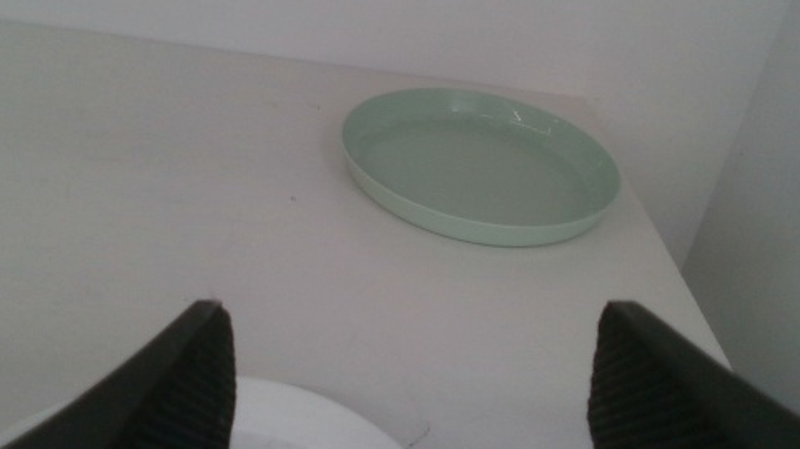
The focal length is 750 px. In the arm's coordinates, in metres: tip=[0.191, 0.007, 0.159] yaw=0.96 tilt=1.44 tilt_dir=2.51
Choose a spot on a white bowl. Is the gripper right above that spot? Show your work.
White bowl: at (283, 414)
Going straight down, the gripper lands: below the image
Error right in the image: about -0.024 m
Error up in the image: about 0.123 m
Image right, in the arm's axes = (cos(yaw), sin(yaw)) = (cos(0.96), sin(0.96)) = (0.574, 0.819)
Image up, in the arm's axes = (-sin(yaw), cos(yaw)) = (-0.819, 0.574)
Move = error right * image right + error up * image up = -0.024 * (0.574, 0.819) + 0.123 * (-0.819, 0.574) = (-0.115, 0.051) m
Target = tip + move = (0.191, 0.007) + (-0.115, 0.051) = (0.076, 0.058) m
Length of the move = sqrt((-0.115)^2 + 0.051^2) = 0.126 m
Lined up (within 0.02 m)? 0.126 >= 0.02, so no
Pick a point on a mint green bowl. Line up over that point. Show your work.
Mint green bowl: at (481, 163)
Going straight down, the gripper lands: below the image
Error right in the image: about 0.088 m
Error up in the image: about 0.375 m
Image right, in the arm's axes = (cos(yaw), sin(yaw)) = (cos(0.96), sin(0.96)) = (0.574, 0.819)
Image up, in the arm's axes = (-sin(yaw), cos(yaw)) = (-0.819, 0.574)
Move = error right * image right + error up * image up = 0.088 * (0.574, 0.819) + 0.375 * (-0.819, 0.574) = (-0.257, 0.287) m
Target = tip + move = (0.191, 0.007) + (-0.257, 0.287) = (-0.066, 0.294) m
Length of the move = sqrt((-0.257)^2 + 0.287^2) = 0.385 m
Already lined up (within 0.02 m)? 0.385 >= 0.02, so no
